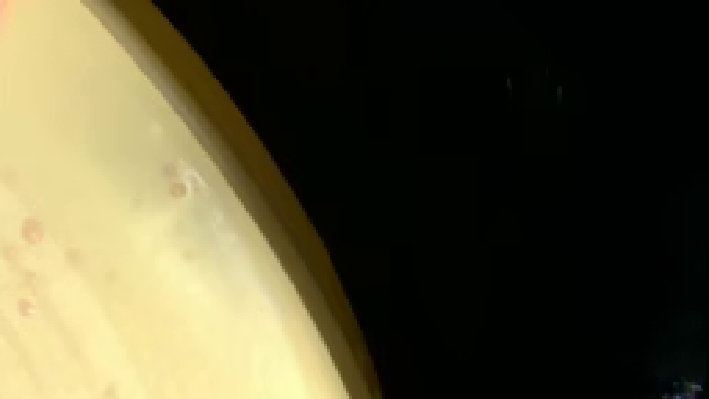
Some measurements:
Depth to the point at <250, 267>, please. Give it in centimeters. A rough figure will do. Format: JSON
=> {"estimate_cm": 9}
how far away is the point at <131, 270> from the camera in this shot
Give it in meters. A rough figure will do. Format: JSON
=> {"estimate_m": 0.09}
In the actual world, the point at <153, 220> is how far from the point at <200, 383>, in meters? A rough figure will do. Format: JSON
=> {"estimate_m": 0.02}
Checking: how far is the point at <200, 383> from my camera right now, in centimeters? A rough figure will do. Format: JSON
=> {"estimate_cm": 10}
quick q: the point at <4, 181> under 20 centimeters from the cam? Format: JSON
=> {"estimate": true}
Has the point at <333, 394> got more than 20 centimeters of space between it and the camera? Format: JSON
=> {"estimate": false}
